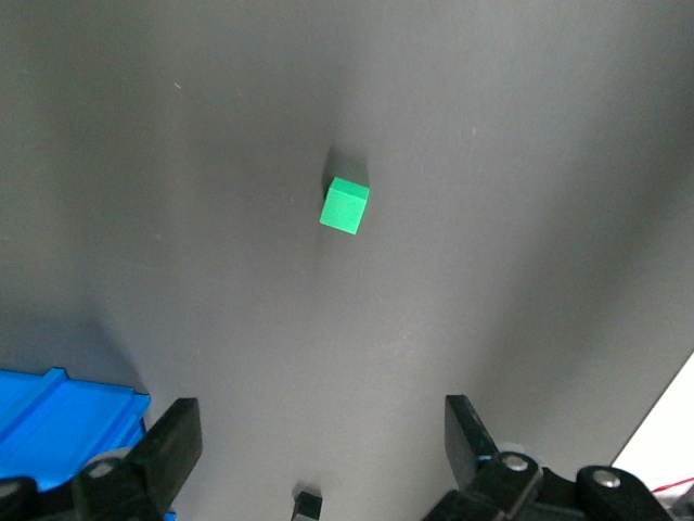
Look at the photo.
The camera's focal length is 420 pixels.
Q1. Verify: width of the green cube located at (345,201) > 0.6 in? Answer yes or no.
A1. Yes.

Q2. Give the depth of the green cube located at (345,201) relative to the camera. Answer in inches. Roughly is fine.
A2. About 15 in.

